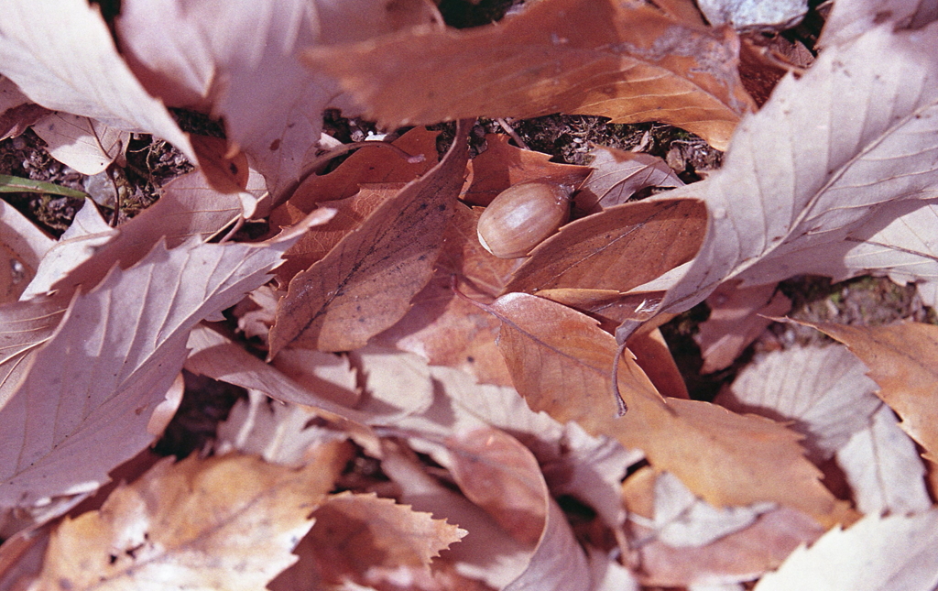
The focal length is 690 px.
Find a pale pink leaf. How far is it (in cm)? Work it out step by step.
Position in the image: (808, 395)
Endpoints: (733, 384), (879, 404)
Apparent size = √((879 - 733)² + (404 - 384)²) = 147 px
Real size ≈ 3.3 cm
Depth = focal length · real size / apparent size = 690 · 3.3 / 147 = 15.5 cm
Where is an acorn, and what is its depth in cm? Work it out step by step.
Position in the image: (522, 218)
Endpoints: (482, 243), (569, 191)
Apparent size = √((569 - 482)² + (243 - 191)²) = 101 px
Real size ≈ 1.8 cm
Depth = focal length · real size / apparent size = 690 · 1.8 / 101 = 12.3 cm
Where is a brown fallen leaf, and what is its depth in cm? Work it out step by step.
Position in the image: (653, 421)
Endpoints: (490, 308), (845, 516)
Apparent size = √((845 - 490)² + (516 - 308)²) = 411 px
Real size ≈ 8.0 cm
Depth = focal length · real size / apparent size = 690 · 8.0 / 411 = 13.4 cm
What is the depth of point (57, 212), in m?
0.135
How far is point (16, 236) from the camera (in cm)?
13.4
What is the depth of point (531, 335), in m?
0.127
